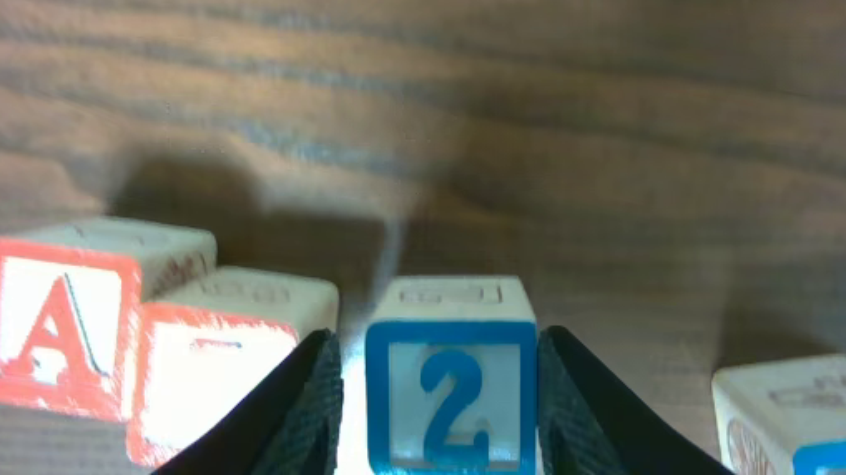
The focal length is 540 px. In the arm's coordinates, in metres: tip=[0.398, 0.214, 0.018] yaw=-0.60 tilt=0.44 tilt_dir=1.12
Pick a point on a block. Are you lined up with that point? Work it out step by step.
Block: at (449, 347)
Going straight down, the gripper lands at: (431, 371)
Gap right in the image ≈ 0.004 m
Gap up in the image ≈ 0.007 m
Image right, in the arm's axes = (cos(yaw), sin(yaw)) = (cos(-0.60), sin(-0.60)) = (0.825, -0.565)
Image up, in the arm's axes = (-sin(yaw), cos(yaw)) = (0.565, 0.825)
Move = gap right · image right + gap up · image up = 0.004 · (0.825, -0.565) + 0.007 · (0.565, 0.825) = (0.007, 0.004) m
Goal = tip + move = (0.398, 0.214) + (0.007, 0.004) = (0.405, 0.218) m
Length of the move = √(0.007² + 0.004²) = 0.008 m
Lined up (within 0.02 m)? 0.008 < 0.02, so yes
